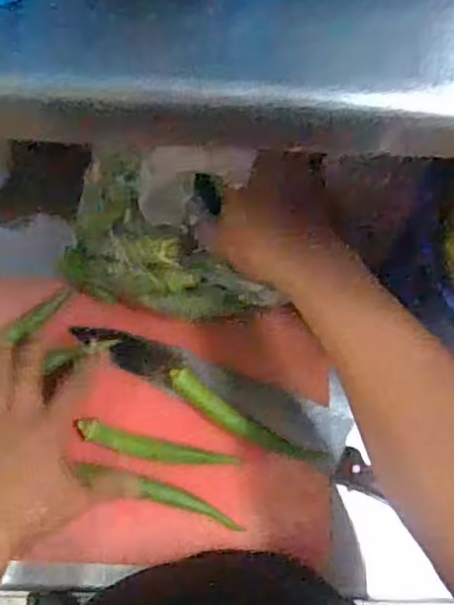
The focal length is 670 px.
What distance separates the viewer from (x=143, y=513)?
50.0 centimetres

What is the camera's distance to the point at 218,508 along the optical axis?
509 millimetres

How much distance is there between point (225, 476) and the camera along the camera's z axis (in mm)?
516

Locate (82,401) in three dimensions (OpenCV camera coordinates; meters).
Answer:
(-0.112, 0.077, 0.509)

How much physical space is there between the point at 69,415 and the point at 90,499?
67 millimetres

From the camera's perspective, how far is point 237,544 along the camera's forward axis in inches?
19.78

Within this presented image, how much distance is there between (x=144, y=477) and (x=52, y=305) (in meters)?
0.155

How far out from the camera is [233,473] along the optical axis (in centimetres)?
51.7

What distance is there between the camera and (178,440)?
521mm

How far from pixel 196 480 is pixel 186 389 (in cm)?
7.3

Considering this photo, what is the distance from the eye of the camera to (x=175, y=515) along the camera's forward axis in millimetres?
504

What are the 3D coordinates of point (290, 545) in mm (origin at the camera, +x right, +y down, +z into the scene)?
(50, 187, 499)

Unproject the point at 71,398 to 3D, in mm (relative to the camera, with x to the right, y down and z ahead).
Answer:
(-120, 75, 505)

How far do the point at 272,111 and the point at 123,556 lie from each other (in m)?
0.370

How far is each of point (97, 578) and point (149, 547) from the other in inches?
1.89

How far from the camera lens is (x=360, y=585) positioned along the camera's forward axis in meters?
0.517

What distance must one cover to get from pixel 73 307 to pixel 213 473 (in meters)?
0.173

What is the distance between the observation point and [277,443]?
52.6cm
